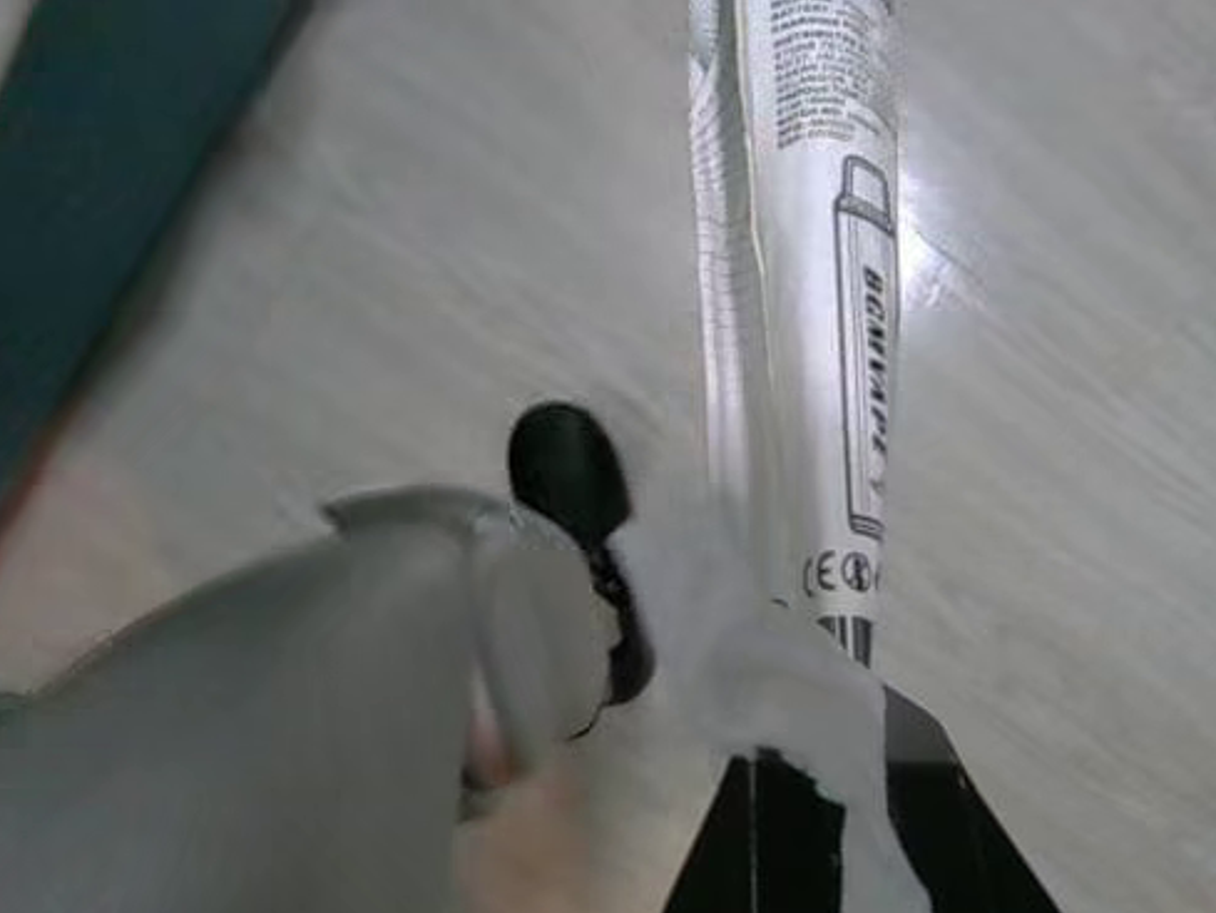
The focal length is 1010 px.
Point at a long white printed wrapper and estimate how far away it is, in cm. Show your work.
Location: (789, 68)
Opposite edges: (704, 329), (895, 327)
Size in pixels = sqrt((895 - 704)^2 + (329 - 327)^2) = 191 px
Real size: about 2.5 cm
Distance = focal length * real size / size in pixels = 1010 * 2.5 / 191 = 13.2 cm
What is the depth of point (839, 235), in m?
0.128
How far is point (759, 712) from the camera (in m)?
0.080
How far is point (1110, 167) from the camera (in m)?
0.665
